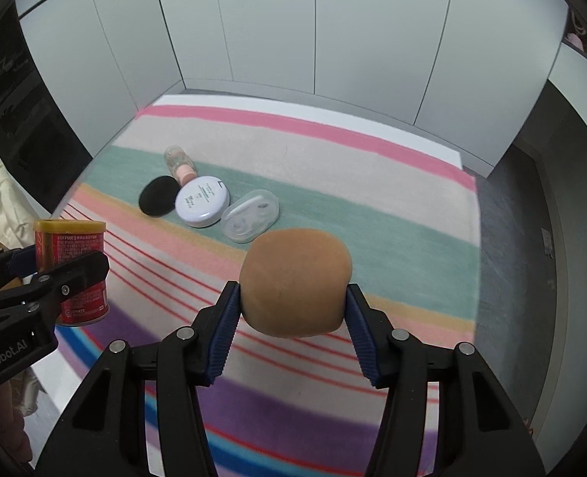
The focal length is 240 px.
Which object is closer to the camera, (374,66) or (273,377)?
(273,377)

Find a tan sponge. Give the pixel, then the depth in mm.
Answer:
(295,285), 110 mm

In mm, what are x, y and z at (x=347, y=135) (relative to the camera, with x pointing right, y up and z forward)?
(69, 130, 279)

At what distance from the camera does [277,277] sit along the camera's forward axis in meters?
0.112

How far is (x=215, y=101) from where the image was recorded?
328mm

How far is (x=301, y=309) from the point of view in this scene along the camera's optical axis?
0.351ft

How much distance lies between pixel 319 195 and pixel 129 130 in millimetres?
356

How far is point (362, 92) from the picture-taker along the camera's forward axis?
0.839m

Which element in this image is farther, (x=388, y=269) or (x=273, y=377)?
(x=388, y=269)

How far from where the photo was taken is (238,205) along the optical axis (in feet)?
0.725

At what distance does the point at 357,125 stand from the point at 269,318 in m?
0.280

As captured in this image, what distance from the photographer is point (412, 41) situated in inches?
21.03

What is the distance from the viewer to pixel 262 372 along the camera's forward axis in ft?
0.548

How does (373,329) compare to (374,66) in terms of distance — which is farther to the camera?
(374,66)

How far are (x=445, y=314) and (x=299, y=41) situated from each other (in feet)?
3.417

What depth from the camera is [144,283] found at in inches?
7.85

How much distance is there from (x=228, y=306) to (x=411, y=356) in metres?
0.074

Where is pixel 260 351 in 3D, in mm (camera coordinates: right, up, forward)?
(-26, -91, 175)
